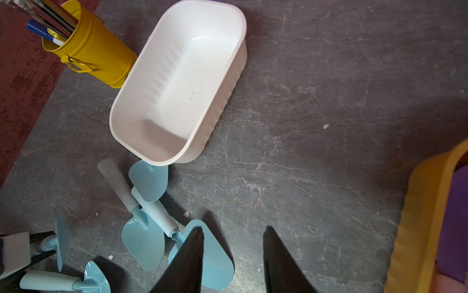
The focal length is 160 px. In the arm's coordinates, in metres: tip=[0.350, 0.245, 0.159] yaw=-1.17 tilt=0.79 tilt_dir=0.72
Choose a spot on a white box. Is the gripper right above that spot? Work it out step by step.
White box: at (177, 83)
Going straight down, the gripper lands at: (263, 212)
Offset right in the picture ≈ -0.156 m
Offset up in the picture ≈ 0.216 m
Picture right, in the arm's axes = (cos(yaw), sin(yaw)) = (cos(-1.17), sin(-1.17)) = (0.390, -0.921)
Picture up, in the arm's axes = (-sin(yaw), cos(yaw)) = (0.921, 0.390)
Move = offset right * picture right + offset up * picture up = -0.156 * (0.390, -0.921) + 0.216 * (0.921, 0.390) = (0.138, 0.228) m
Goal = tip + move = (0.350, 0.245) + (0.138, 0.228) = (0.488, 0.473) m
Length of the move = sqrt(0.138^2 + 0.228^2) = 0.267 m
Lined up (within 0.02 m)? 0.267 >= 0.02, so no
